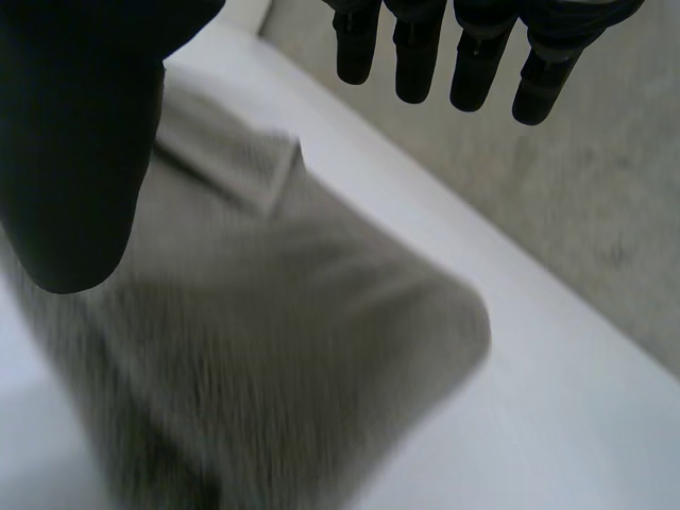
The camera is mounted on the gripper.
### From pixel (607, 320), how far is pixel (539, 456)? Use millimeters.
407 millimeters

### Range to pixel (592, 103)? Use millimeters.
546 millimeters

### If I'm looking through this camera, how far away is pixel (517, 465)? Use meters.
0.220 meters

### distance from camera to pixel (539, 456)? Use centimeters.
23.6 centimeters

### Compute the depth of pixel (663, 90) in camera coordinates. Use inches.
19.7 inches

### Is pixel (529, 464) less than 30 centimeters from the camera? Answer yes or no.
Yes

